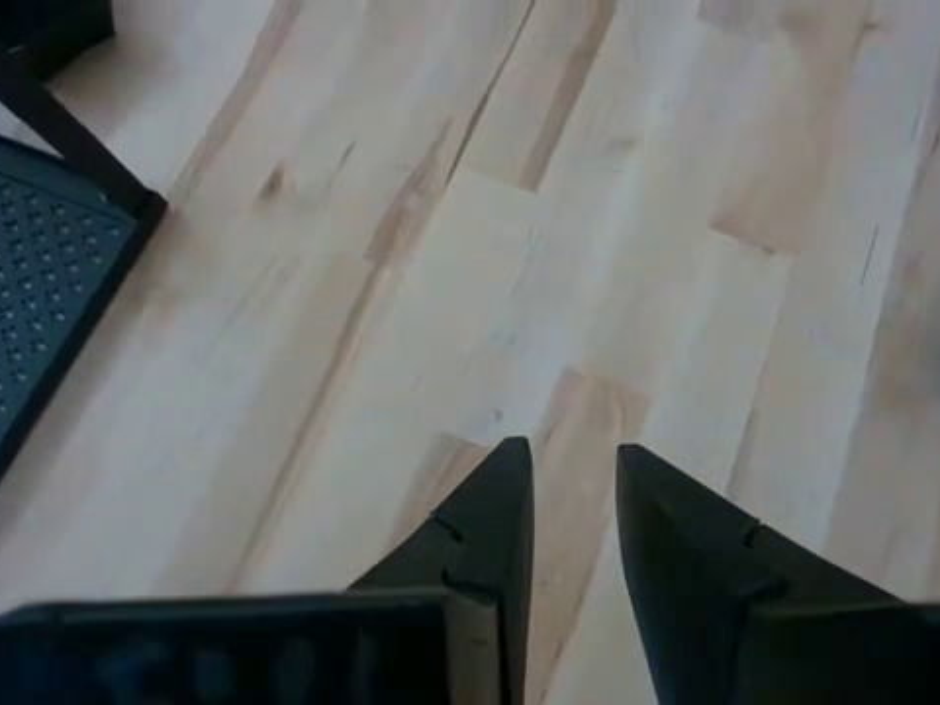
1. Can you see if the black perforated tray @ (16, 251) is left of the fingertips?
yes
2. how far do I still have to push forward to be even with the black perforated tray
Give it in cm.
21.0
